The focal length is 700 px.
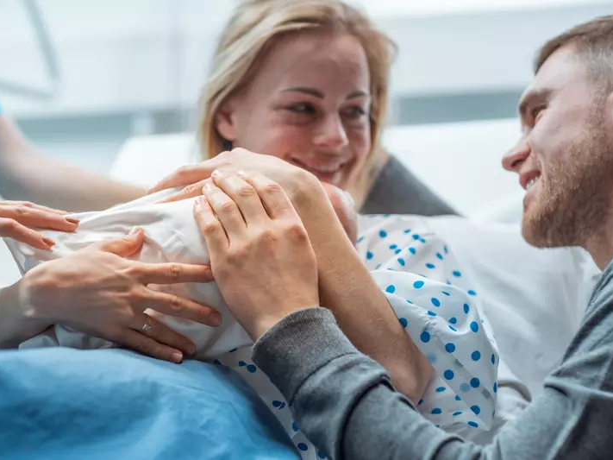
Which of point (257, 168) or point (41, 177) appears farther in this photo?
point (41, 177)

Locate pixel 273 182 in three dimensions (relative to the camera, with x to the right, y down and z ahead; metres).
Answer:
(-0.05, -0.07, 0.98)

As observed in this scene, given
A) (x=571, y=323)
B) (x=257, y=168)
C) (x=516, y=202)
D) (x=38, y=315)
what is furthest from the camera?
(x=516, y=202)

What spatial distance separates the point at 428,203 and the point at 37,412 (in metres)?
1.25

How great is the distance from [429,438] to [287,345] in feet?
0.62

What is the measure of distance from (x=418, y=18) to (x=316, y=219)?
5.73 feet

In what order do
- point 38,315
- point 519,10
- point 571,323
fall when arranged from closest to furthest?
1. point 38,315
2. point 571,323
3. point 519,10

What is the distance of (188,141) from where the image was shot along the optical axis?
219 cm

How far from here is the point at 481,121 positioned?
8.37ft

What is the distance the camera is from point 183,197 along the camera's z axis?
1.05 m

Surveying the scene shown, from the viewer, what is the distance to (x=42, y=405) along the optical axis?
0.73m

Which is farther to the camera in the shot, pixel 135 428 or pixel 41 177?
pixel 41 177

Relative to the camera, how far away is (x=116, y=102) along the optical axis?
2.82 metres

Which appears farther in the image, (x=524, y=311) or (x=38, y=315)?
(x=524, y=311)

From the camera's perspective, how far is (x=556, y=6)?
95.6 inches

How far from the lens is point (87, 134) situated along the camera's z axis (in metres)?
2.90

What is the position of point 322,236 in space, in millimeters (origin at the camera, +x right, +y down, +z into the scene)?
(23, 9, 1005)

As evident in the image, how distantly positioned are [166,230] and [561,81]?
670 mm

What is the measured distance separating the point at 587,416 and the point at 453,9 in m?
2.09

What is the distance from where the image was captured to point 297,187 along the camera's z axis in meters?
1.03

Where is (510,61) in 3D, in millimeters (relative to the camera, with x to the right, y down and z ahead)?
(716, -589, 2459)

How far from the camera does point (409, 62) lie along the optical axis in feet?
8.36

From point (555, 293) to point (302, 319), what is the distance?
87 cm
